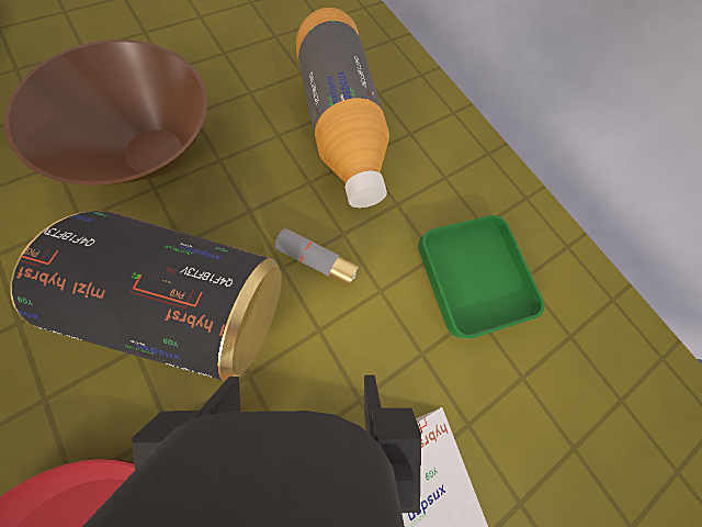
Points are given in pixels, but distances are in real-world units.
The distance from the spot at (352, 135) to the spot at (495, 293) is 16.9 centimetres.
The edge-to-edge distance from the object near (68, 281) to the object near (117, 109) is 1.9 centimetres.
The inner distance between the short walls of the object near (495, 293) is 8.6 centimetres.
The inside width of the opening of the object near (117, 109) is 12.0 centimetres.
